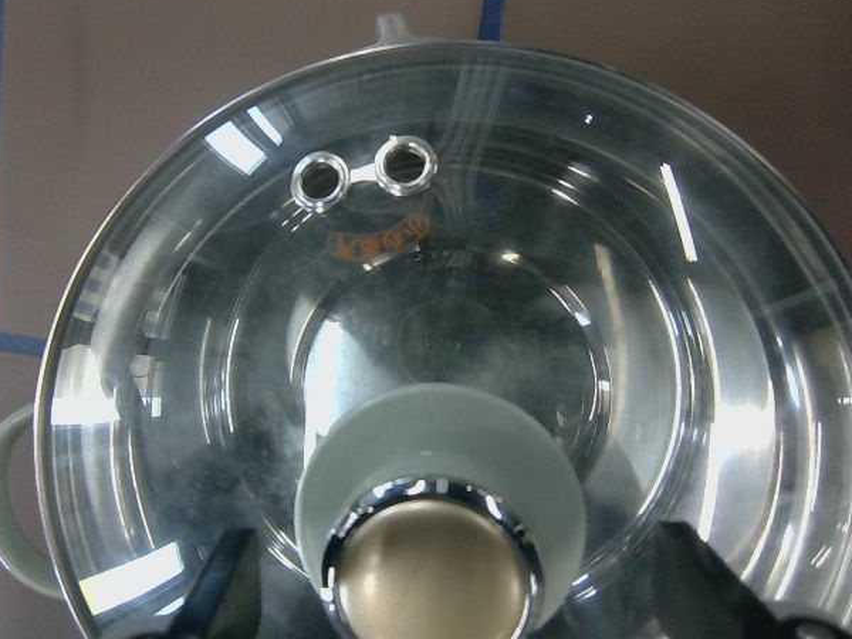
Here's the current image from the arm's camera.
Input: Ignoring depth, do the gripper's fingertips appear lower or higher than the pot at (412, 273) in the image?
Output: lower
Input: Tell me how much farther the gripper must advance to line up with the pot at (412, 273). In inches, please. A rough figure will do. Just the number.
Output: 4
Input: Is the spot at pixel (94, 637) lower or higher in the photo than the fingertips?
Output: lower
